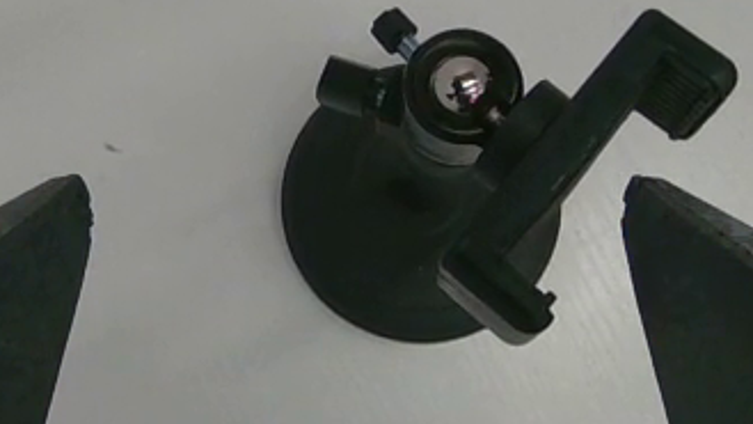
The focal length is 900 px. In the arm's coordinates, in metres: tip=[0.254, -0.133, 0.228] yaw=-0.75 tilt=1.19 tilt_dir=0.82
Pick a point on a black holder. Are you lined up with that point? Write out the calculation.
Black holder: pixel (413, 253)
Spot straight below the gripper: (367, 299)
Offset right in the image ≈ 0.018 m
Offset up in the image ≈ 0.018 m
Image right, in the arm's axes = (cos(yaw), sin(yaw)) = (cos(-0.75), sin(-0.75)) = (0.732, -0.682)
Image up, in the arm's axes = (-sin(yaw), cos(yaw)) = (0.682, 0.732)
Move = offset right * image right + offset up * image up = 0.018 * (0.732, -0.682) + 0.018 * (0.682, 0.732) = (0.025, 0.001) m
New position = tip + move = (0.254, -0.133) + (0.025, 0.001) = (0.279, -0.132) m
Distance to move = sqrt(0.025^2 + 0.001^2) = 0.025 m
Lined up (within 0.02 m)? 0.025 >= 0.02, so no
